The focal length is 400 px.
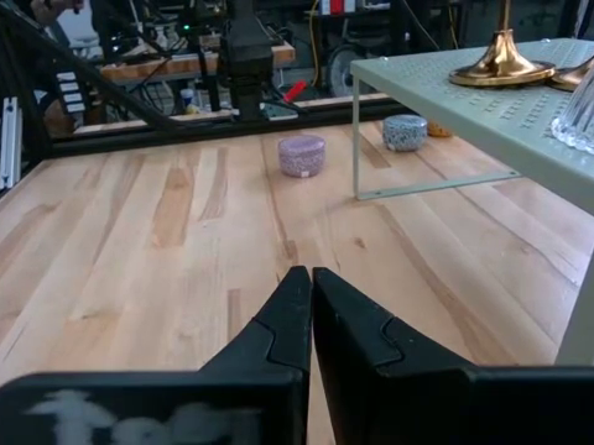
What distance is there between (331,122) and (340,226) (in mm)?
333

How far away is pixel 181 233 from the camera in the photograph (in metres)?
0.423

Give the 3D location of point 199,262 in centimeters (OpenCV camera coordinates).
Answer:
(-9.2, 3.8, 37.7)

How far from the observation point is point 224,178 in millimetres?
536

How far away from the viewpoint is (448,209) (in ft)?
1.418

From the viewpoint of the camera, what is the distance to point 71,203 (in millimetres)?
503

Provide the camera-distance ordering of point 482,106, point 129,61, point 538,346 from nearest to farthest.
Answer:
point 482,106
point 538,346
point 129,61

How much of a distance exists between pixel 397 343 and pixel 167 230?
39.5 cm

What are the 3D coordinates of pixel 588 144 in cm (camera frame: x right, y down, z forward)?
(11.9, -3.2, 16.9)

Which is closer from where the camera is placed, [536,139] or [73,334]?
[536,139]

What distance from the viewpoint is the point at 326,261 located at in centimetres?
36.6

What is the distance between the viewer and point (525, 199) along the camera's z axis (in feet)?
1.444

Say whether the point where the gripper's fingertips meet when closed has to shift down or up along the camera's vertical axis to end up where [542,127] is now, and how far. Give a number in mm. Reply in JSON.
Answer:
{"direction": "up", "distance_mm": 63}

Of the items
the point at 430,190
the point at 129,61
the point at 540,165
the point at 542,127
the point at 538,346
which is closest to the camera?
the point at 540,165

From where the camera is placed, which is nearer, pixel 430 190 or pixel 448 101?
pixel 448 101

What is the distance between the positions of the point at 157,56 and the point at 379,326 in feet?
5.797

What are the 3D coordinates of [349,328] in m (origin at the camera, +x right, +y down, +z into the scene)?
(0.009, 0.019, 0.074)

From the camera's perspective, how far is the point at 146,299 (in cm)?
33.5

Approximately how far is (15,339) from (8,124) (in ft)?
1.413

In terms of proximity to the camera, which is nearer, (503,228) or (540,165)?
(540,165)

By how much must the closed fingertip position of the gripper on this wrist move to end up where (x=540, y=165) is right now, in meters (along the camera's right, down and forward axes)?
(0.095, -0.041, 0.060)

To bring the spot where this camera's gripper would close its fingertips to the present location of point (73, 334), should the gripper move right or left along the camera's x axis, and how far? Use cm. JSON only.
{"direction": "left", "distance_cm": 17.9}

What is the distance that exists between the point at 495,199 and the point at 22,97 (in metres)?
0.681

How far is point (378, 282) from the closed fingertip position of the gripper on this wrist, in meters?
0.238

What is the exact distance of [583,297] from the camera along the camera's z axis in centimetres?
15.9

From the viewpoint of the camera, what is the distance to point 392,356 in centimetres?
6.3

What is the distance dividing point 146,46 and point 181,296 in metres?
1.807
